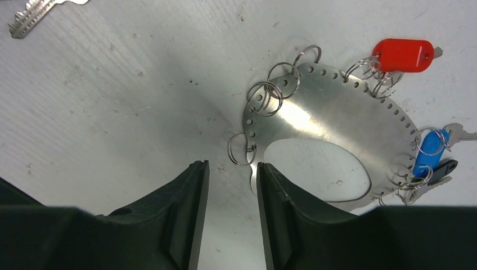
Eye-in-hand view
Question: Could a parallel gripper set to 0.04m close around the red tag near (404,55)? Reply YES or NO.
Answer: YES

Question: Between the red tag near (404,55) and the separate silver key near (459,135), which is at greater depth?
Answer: the separate silver key

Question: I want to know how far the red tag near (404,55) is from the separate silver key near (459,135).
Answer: about 0.114m

